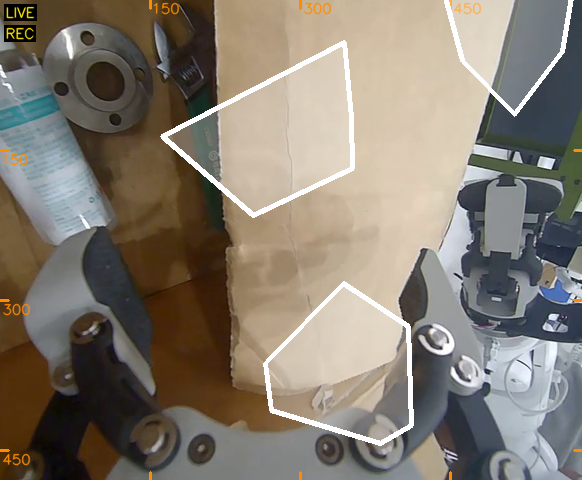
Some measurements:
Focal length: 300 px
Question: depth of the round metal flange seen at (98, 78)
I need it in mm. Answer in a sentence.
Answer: Relative to the camera, the round metal flange seen at (98, 78) sits at a depth of 157 mm.

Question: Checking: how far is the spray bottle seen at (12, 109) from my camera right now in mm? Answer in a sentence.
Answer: The distance between the lens and the spray bottle seen at (12, 109) is 117 mm.

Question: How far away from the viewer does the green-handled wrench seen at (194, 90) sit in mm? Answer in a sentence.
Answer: The estimated depth of the green-handled wrench seen at (194, 90) from the camera is 192 mm.

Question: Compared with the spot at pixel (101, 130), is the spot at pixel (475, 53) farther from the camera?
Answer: no

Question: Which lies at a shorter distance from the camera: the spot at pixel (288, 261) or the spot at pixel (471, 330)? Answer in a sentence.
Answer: Looking at the spot at pixel (288, 261) and the spot at pixel (471, 330), what sits nearer the lens is the spot at pixel (471, 330).

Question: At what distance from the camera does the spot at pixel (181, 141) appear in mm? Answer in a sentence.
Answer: The camera sees the spot at pixel (181, 141) at a depth of 207 mm.

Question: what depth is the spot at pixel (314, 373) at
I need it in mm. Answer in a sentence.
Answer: Looking through the camera, the spot at pixel (314, 373) is about 173 mm away.

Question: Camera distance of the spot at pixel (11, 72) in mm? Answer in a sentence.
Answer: The estimated depth of the spot at pixel (11, 72) from the camera is 112 mm.

